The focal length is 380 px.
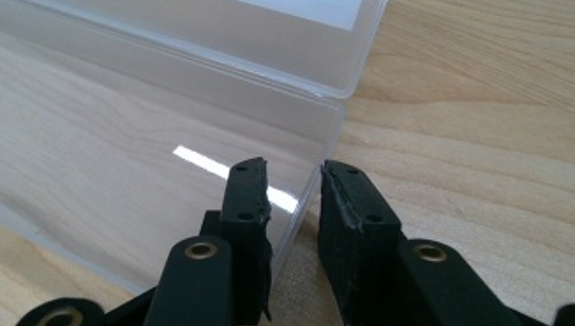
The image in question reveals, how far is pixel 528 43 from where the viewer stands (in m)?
0.16

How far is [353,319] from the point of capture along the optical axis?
0.254ft

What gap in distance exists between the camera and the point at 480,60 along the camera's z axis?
152mm

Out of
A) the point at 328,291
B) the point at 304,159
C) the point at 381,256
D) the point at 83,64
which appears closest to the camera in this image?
the point at 381,256

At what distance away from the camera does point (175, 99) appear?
0.14m

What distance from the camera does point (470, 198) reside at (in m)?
0.12

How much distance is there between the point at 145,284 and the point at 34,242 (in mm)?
38

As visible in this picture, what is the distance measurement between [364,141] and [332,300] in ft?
0.18

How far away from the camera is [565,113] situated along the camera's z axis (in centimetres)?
13.9

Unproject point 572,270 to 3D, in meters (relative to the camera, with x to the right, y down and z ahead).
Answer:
(0.079, 0.030, 0.110)

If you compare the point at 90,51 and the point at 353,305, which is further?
the point at 90,51

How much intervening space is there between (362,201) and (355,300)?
0.02 meters

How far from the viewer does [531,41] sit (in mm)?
157

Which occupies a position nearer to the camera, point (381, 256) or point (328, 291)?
point (381, 256)

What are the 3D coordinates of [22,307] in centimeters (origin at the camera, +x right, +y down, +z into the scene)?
(-7.3, 4.0, 9.9)

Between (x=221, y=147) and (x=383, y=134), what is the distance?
2.16 inches

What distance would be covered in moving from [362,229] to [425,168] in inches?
2.51

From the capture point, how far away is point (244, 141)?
12.9cm

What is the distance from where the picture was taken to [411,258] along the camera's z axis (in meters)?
0.07

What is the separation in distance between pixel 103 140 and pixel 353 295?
0.10m

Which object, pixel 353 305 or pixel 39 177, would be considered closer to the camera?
pixel 353 305

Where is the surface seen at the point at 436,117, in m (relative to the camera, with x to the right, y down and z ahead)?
(0.051, -0.016, 0.137)

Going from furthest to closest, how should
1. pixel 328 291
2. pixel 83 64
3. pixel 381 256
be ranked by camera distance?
1. pixel 83 64
2. pixel 328 291
3. pixel 381 256
